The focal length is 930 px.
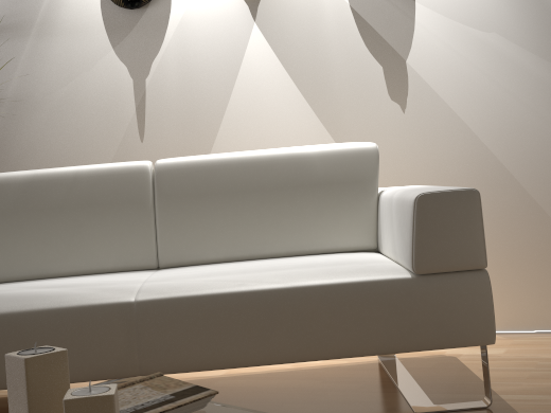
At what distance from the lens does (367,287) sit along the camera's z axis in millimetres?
2319

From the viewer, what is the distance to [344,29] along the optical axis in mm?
3639

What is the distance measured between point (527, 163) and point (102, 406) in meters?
2.49

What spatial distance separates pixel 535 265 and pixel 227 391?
125 centimetres

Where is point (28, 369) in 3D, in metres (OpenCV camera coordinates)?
(-0.34, 0.22, 1.29)

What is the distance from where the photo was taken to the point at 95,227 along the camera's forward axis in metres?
2.92

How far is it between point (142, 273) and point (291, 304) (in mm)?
622

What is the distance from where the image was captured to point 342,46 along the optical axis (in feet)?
12.0

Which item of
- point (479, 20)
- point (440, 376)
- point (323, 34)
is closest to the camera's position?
point (440, 376)

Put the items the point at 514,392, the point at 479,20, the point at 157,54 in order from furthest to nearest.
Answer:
1. the point at 157,54
2. the point at 479,20
3. the point at 514,392

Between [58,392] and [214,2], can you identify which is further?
[214,2]

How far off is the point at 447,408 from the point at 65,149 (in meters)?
2.36

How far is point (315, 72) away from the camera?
3.70 m

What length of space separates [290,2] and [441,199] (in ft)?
5.46

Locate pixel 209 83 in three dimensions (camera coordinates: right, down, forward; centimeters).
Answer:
(-28, -52, 390)

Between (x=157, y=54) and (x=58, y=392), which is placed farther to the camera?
(x=157, y=54)

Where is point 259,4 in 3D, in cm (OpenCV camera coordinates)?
(-7, -84, 378)

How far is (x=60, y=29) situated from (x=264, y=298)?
234 cm

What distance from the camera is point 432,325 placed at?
2.32 m

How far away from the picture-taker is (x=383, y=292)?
2.32 meters

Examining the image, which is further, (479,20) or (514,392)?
(479,20)

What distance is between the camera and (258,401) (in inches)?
109

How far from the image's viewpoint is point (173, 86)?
156 inches
